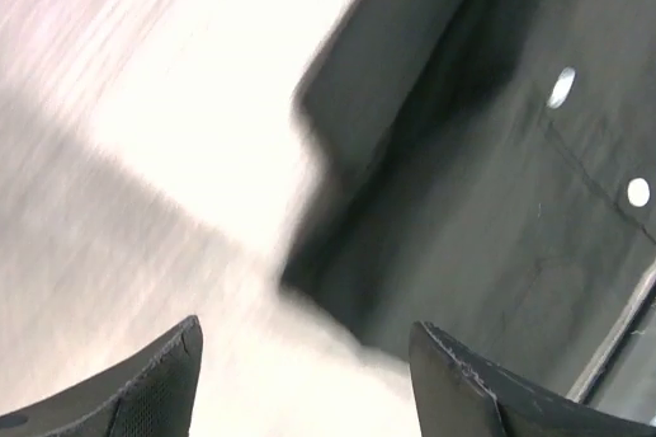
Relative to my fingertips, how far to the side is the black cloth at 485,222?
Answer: 8.5 centimetres right to line up with the black cloth at 485,222.
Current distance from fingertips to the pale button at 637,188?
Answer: Approximately 20.9 centimetres.
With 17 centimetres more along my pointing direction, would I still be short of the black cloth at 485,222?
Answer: No
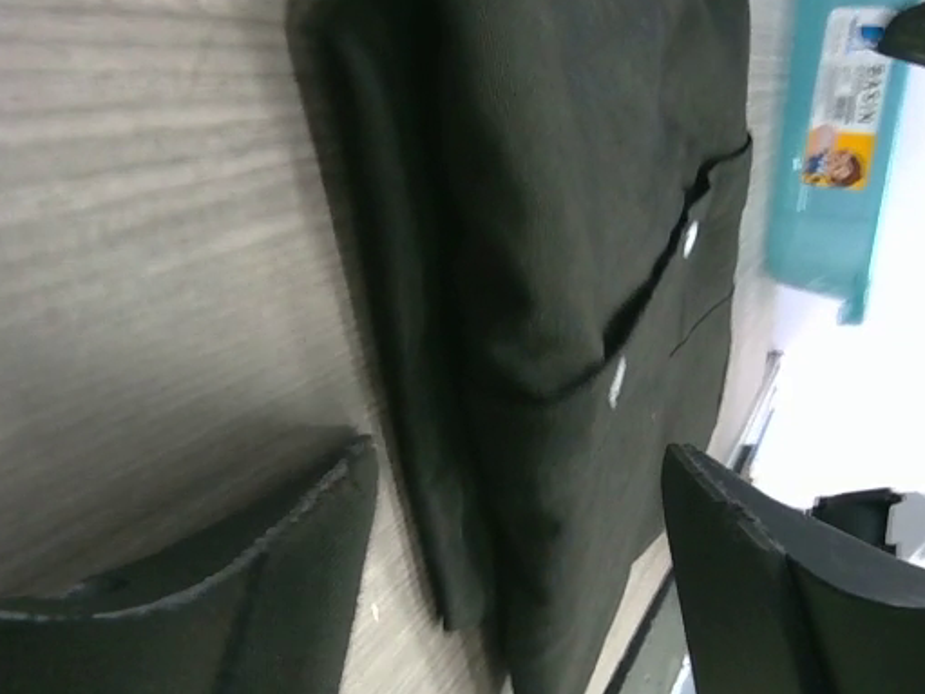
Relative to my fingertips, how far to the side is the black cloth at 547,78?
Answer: 0.5 centimetres right to line up with the black cloth at 547,78.
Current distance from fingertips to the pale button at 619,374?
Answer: Approximately 4.5 centimetres.
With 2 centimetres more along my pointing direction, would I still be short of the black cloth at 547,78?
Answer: Yes
